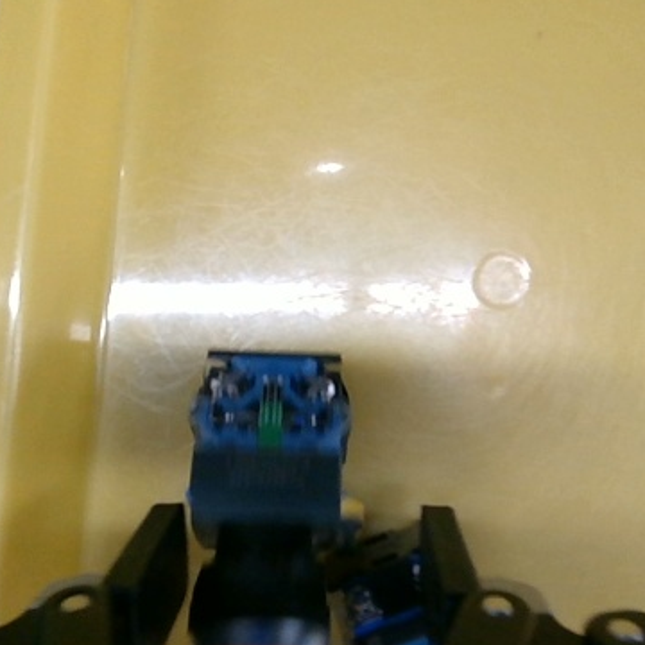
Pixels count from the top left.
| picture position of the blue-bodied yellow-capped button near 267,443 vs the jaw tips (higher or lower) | higher |
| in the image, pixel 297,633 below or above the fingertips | below |
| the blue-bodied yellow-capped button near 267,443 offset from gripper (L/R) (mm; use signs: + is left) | 7 |
